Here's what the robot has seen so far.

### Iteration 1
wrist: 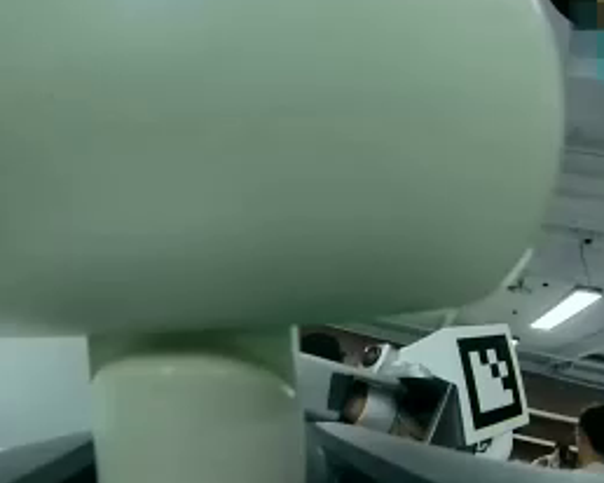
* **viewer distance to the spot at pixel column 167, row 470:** 5.4 cm

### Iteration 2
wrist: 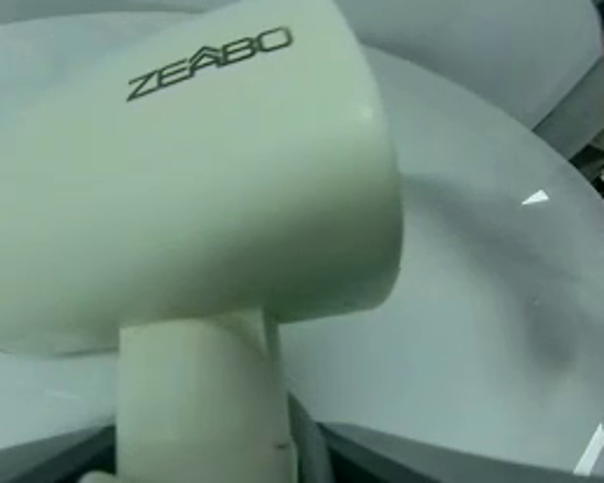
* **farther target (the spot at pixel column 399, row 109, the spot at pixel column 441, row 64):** the spot at pixel column 441, row 64
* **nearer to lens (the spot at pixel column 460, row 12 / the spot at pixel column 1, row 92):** the spot at pixel column 1, row 92
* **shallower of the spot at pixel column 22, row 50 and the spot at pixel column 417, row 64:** the spot at pixel column 22, row 50
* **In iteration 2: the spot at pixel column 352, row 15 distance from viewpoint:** 37.0 cm
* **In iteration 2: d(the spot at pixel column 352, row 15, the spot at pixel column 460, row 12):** 18.5 cm
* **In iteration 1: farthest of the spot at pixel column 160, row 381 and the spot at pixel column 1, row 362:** the spot at pixel column 1, row 362
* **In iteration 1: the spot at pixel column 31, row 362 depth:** 76.6 cm
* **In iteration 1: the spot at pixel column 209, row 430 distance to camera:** 5.7 cm
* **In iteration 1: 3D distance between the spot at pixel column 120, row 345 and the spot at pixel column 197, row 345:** 1.5 cm
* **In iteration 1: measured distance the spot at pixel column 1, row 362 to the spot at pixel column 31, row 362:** 9.6 cm
